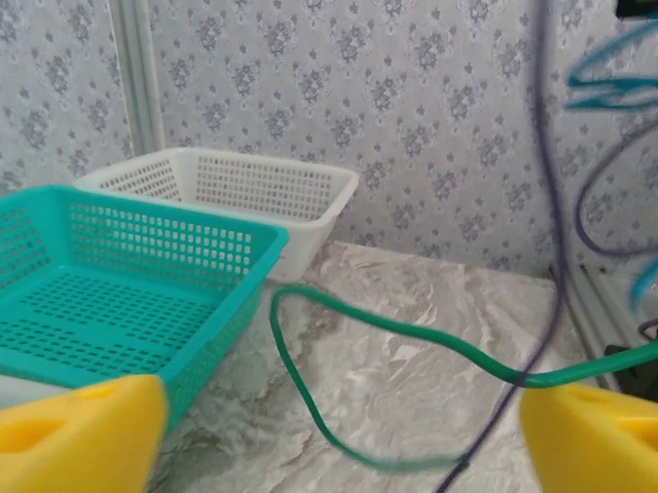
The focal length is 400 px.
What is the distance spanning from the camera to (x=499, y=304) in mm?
536

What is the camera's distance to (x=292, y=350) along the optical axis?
43.4 cm

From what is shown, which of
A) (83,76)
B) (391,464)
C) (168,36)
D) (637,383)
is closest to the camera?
(391,464)

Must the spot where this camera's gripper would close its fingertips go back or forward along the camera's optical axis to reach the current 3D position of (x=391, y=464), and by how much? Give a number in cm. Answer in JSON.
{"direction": "forward", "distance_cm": 23.3}

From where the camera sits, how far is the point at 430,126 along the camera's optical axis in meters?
0.619

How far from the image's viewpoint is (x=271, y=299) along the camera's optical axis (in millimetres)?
508

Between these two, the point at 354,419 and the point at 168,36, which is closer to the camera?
the point at 354,419

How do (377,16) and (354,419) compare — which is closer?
(354,419)

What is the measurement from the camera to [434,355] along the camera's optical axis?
0.441m

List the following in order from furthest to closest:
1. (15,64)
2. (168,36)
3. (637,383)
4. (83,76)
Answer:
(168,36)
(83,76)
(15,64)
(637,383)

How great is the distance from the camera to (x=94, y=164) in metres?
0.645

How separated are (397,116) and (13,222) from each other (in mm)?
533

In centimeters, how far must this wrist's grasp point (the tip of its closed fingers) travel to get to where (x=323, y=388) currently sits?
31.5

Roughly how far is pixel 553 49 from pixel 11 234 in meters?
0.726

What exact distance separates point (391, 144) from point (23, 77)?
0.510 metres

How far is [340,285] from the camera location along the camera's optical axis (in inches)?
21.68

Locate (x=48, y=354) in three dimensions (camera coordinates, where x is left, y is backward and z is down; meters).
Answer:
(0.284, -0.397, 0.107)

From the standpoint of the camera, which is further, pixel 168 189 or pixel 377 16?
pixel 168 189

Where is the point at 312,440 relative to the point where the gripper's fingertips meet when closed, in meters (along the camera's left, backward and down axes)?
(0.020, -0.248, 0.129)

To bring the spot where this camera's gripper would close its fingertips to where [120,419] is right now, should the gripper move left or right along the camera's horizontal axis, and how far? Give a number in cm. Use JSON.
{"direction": "left", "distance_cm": 4.3}

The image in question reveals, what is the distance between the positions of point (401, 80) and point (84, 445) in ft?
2.036

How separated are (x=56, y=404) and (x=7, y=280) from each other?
0.517 meters

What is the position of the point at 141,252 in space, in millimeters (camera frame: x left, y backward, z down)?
(244, -508, 6)

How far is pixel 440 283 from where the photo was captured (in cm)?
57.1

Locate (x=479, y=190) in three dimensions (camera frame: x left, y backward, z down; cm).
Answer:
(-23.2, -64.1, -9.0)

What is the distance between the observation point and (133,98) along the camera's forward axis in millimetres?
686

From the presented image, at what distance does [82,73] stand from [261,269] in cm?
46.7
